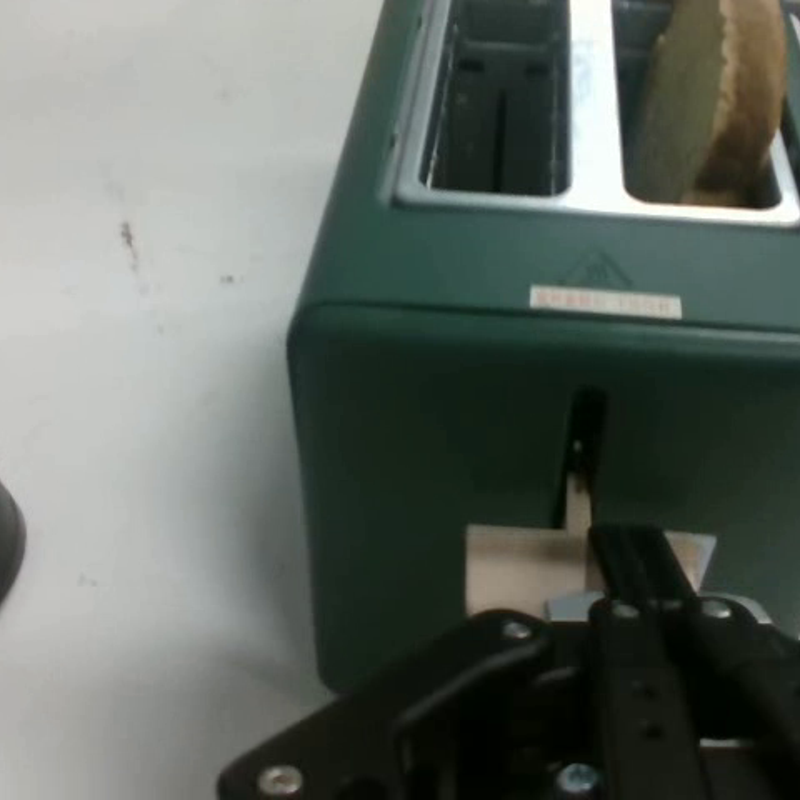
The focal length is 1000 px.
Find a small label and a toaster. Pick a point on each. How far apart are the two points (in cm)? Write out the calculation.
Small label: at (602, 300), depth ≈ 19.7 cm
Toaster: at (425, 467), depth ≈ 21.3 cm
Difference in the image plane ≈ 4.9 cm
Depth difference = 21.3 - 19.7 = 1.6 cm
Distance = sqrt(difference in the image plane^2 + depth difference^2) = sqrt(4.9^2 + 1.6^2) = 5.2 cm
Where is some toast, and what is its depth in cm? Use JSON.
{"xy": [725, 94], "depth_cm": 22.3}
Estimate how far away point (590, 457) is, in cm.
21.1
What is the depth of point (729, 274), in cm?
20.4
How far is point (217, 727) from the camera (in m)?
0.286
